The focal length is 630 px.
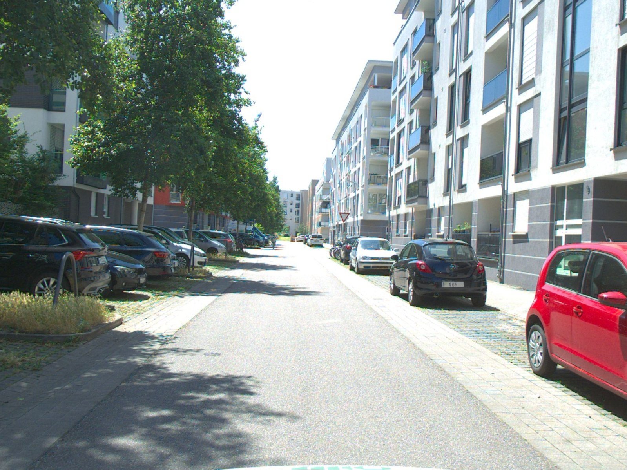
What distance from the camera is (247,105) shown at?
35612 mm

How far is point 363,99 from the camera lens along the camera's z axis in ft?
224

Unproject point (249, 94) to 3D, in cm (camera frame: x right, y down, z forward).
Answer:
(-338, -698, 3302)

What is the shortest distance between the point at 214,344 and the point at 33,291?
14.3ft

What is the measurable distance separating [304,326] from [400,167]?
34211 millimetres

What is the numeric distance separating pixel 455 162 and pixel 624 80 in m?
14.4

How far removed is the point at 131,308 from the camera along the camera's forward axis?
12026 mm

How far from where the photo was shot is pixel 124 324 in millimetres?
10036

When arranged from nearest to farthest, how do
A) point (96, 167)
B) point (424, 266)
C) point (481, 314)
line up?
point (481, 314), point (424, 266), point (96, 167)

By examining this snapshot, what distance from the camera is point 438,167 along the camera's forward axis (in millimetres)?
32605

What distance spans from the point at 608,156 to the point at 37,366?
44.7ft

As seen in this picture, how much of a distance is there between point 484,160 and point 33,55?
2026cm

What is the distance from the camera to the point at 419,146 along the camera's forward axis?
1388 inches

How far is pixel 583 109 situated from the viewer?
17.4 metres

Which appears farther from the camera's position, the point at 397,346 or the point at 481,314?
the point at 481,314

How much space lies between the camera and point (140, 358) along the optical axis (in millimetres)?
7517

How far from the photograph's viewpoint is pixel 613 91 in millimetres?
15286

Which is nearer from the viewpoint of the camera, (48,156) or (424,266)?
(424,266)

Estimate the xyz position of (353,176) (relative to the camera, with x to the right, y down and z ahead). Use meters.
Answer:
(4.77, -6.76, 75.94)

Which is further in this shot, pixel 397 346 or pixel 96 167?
pixel 96 167

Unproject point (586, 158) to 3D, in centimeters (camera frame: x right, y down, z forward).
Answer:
(704, -190, 1640)

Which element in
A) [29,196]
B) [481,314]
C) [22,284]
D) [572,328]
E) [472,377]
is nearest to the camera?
[572,328]

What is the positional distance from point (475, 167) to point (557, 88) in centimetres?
784
